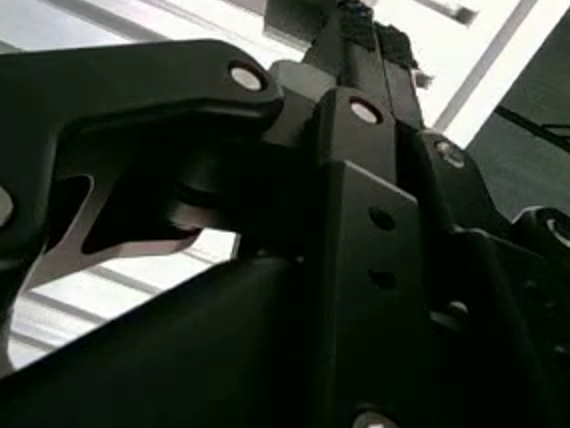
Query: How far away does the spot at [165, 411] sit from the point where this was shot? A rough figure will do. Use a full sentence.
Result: In this image, the depth of the spot at [165, 411] is roughly 7 centimeters.
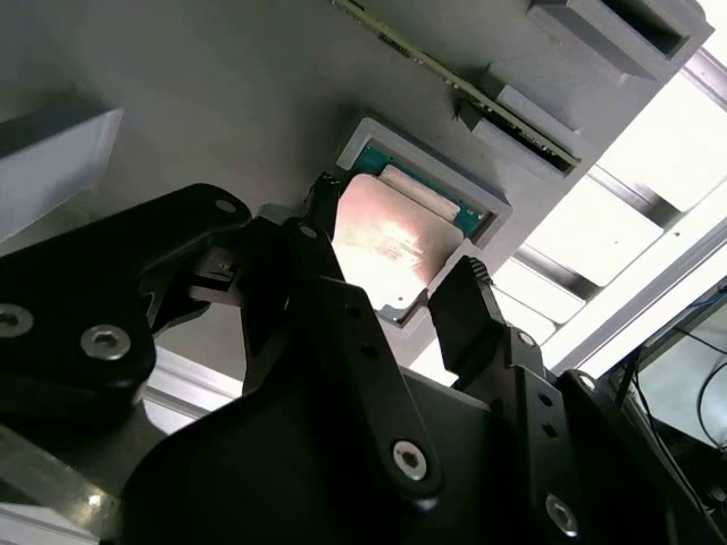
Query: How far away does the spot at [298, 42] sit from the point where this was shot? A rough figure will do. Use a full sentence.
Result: In this image, the depth of the spot at [298, 42] is roughly 13 centimeters.
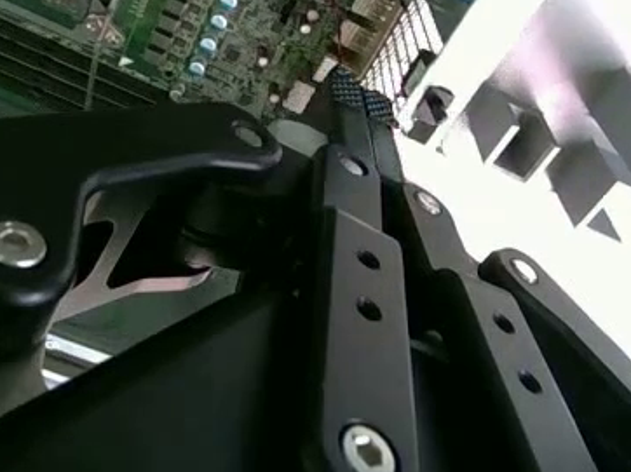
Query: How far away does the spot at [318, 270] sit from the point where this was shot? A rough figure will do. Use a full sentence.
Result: In this image, the depth of the spot at [318, 270] is roughly 9 centimeters.
